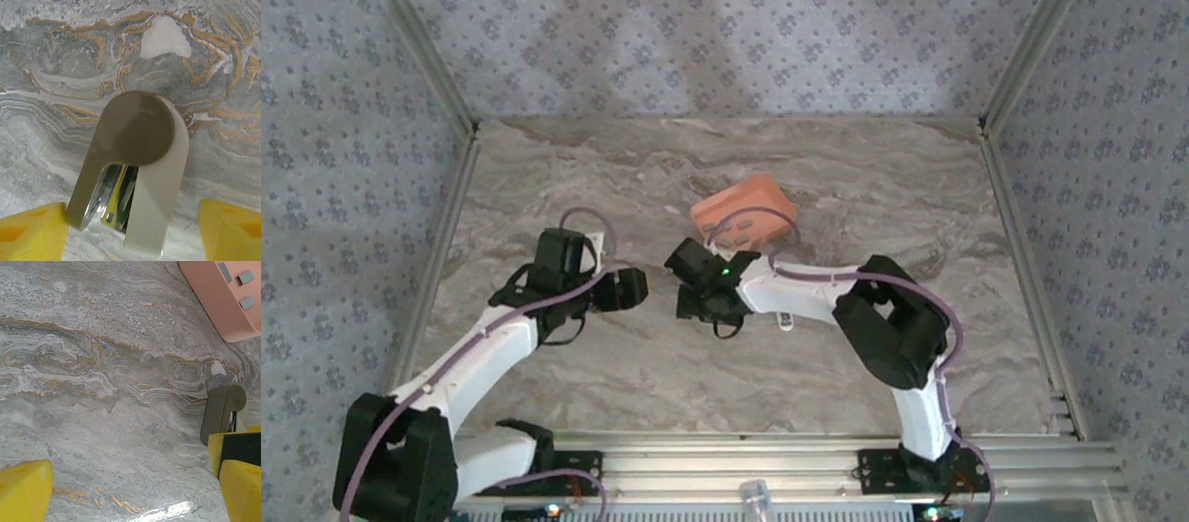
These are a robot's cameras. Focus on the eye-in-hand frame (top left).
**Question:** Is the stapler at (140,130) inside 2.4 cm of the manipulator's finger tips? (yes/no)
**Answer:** no

